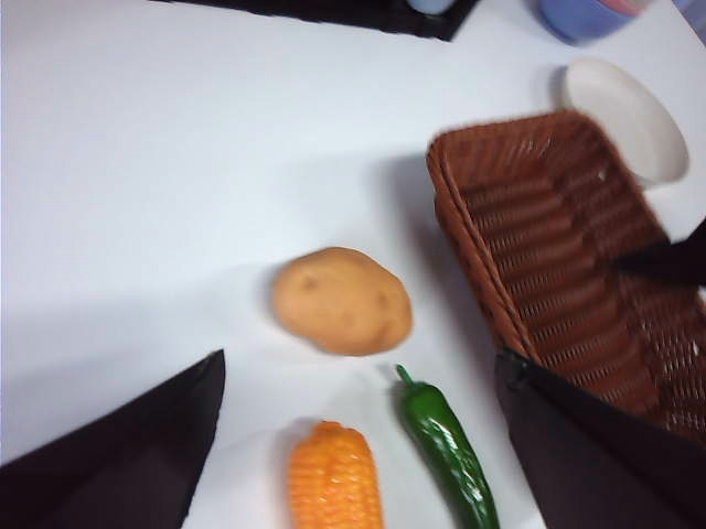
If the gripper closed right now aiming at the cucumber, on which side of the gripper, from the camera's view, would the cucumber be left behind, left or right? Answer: Right.
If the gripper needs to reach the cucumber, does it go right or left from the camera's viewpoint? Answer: Right.
